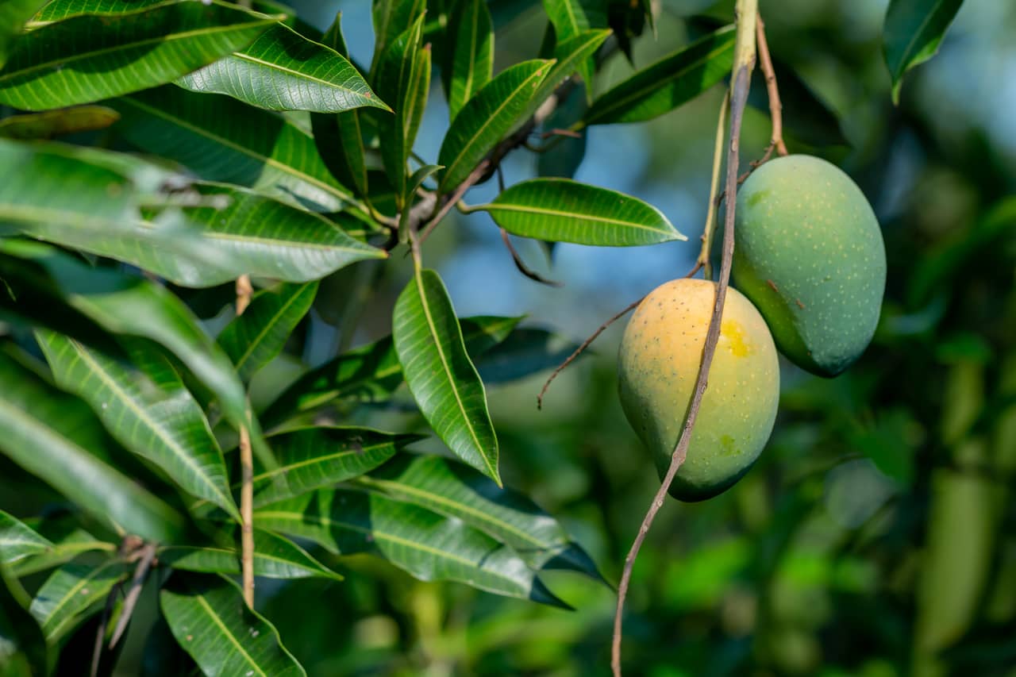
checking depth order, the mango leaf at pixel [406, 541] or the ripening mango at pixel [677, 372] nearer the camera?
The ripening mango
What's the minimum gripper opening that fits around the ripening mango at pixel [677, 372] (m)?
0.070 m
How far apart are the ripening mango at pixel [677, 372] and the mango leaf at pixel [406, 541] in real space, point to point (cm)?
19.4 cm
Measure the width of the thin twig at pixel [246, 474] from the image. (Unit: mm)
6 mm
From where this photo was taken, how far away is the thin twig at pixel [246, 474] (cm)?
63.9 cm
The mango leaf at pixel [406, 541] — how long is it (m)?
0.169 m
